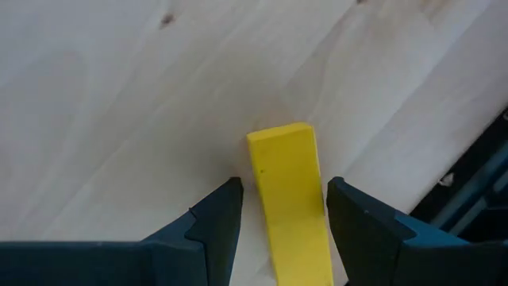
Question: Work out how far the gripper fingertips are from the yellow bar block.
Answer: 23mm.

